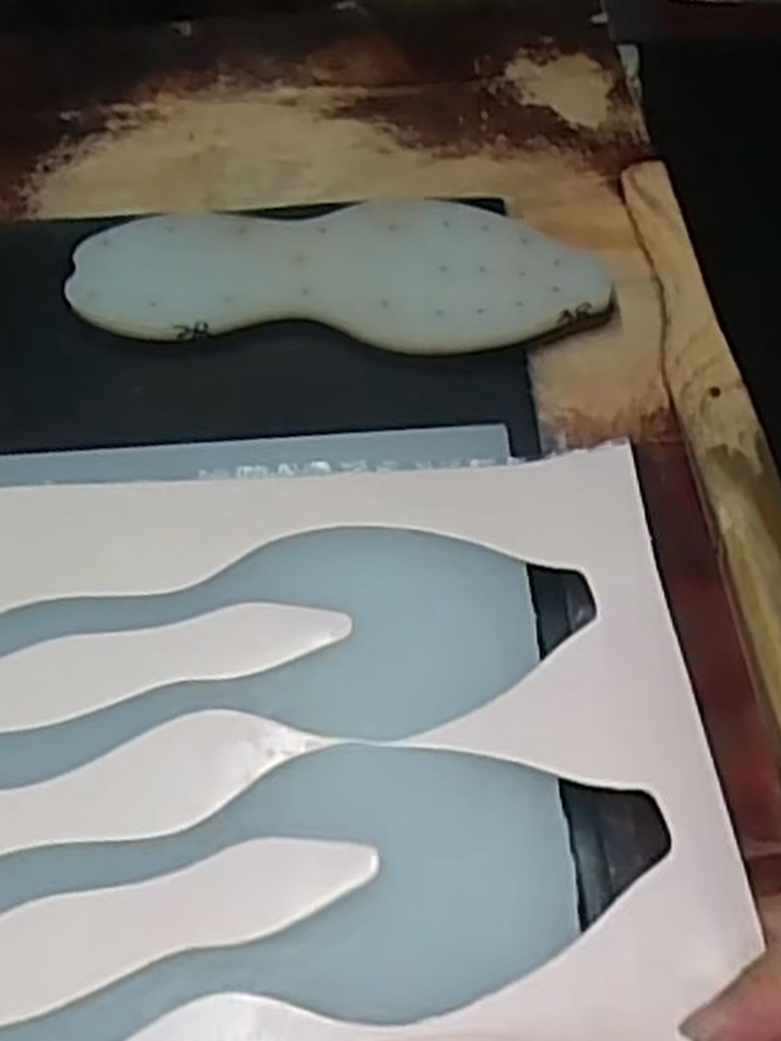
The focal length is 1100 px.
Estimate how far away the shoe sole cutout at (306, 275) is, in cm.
59.4
